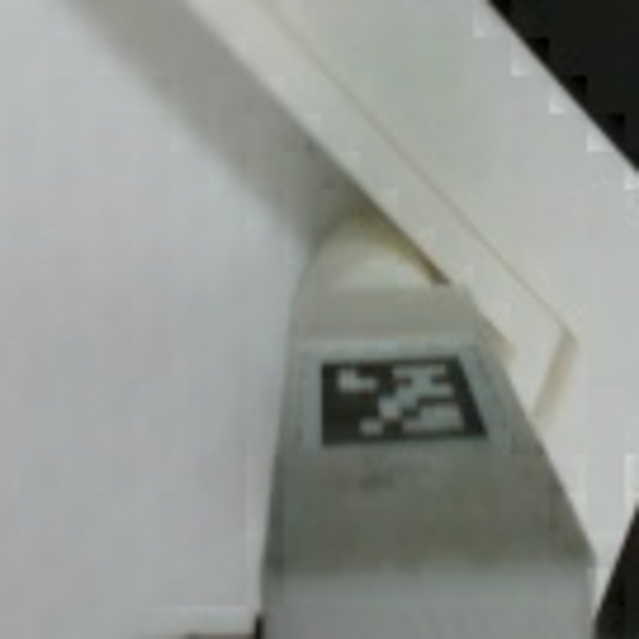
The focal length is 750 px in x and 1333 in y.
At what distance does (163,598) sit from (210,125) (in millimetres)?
60

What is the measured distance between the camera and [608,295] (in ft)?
0.44

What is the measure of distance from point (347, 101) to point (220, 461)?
5.9 cm

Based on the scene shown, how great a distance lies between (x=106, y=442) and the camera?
162 mm

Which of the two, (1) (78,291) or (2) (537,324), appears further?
(1) (78,291)

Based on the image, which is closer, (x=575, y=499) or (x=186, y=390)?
(x=575, y=499)

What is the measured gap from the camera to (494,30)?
126 millimetres

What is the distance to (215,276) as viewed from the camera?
15.8 cm

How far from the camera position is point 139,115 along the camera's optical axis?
0.502ft

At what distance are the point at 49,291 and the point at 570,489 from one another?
106 millimetres

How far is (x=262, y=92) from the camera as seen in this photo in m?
0.15

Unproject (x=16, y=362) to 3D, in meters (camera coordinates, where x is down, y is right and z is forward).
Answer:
(0.005, -0.062, 0.160)

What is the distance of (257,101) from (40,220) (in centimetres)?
4.6

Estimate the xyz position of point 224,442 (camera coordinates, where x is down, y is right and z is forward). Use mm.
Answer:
(15, -20, 163)

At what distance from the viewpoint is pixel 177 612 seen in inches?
6.61

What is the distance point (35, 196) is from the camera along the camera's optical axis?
0.15m
